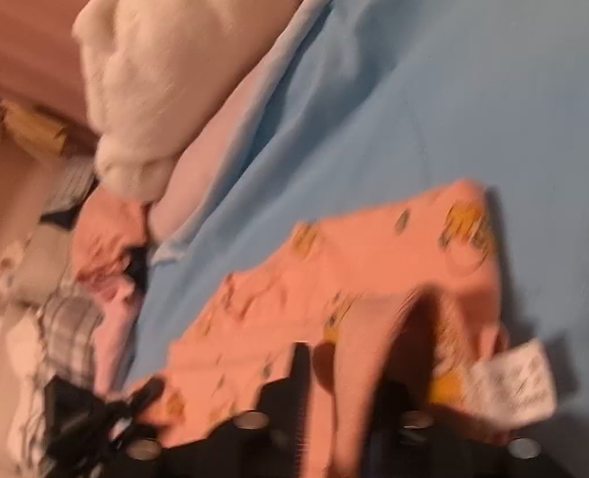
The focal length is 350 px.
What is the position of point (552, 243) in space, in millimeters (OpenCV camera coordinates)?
(84, 0, 94)

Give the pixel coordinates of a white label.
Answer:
(516, 380)

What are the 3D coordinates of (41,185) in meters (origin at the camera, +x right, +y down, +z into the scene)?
(-1.301, -0.295, 1.459)

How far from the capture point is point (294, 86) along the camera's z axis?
247 mm

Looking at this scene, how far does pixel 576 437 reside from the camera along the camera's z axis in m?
0.063

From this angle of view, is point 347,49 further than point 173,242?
No

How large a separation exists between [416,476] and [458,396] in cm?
2.8

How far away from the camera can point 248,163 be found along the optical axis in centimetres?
30.3

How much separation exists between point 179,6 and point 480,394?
34.9cm

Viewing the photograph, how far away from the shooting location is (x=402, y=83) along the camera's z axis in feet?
0.622

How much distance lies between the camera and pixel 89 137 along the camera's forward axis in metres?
1.481

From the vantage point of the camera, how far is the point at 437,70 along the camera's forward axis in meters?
0.166

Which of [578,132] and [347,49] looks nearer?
[578,132]

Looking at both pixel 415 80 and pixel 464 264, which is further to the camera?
pixel 415 80

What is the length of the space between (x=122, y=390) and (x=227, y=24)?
0.702 metres

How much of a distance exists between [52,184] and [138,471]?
6.211ft

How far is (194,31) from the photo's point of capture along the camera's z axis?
0.916ft

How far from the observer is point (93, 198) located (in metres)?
0.711

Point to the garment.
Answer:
[364, 271]
